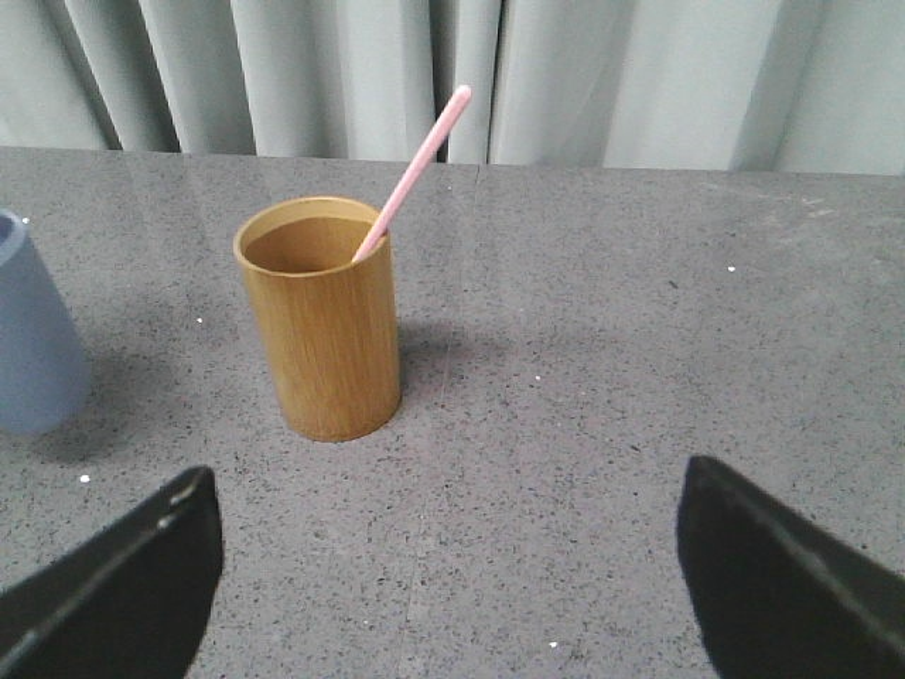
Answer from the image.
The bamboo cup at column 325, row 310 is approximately 3.0 inches in width.
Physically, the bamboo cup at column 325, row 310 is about 5.8 inches in length.
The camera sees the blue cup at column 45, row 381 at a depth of 14.2 inches.
